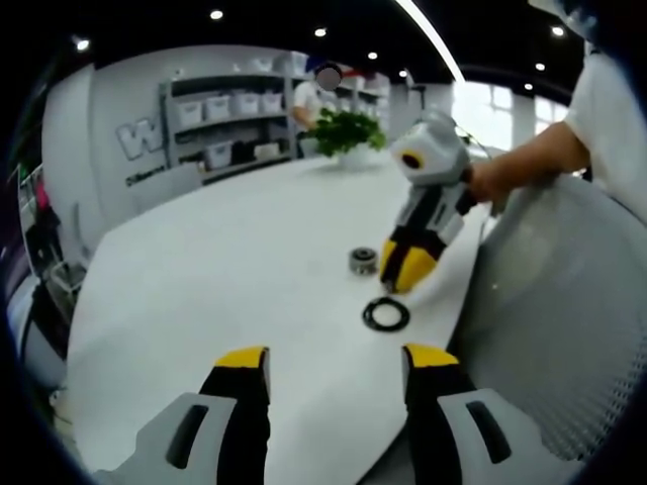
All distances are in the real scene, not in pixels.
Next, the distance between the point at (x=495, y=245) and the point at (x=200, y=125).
2.31 m
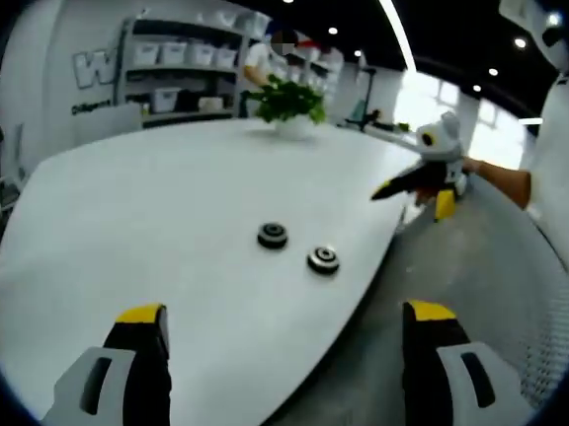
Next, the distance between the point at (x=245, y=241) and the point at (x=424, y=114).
5.17 m
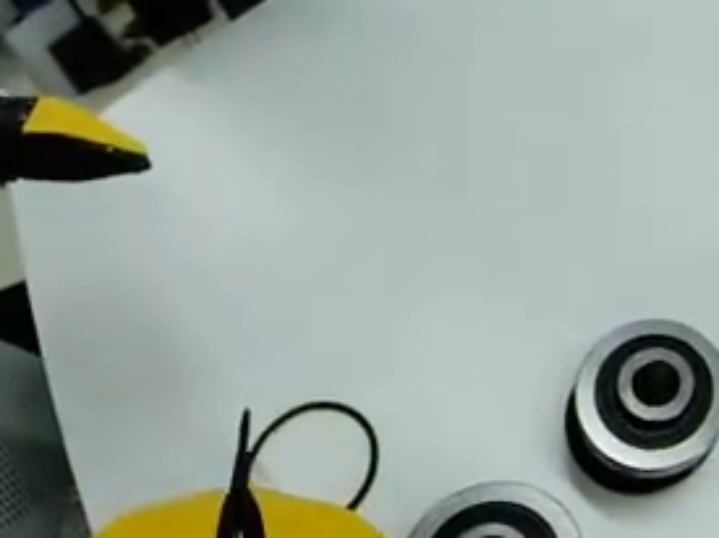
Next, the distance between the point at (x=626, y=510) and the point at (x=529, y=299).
0.08 m
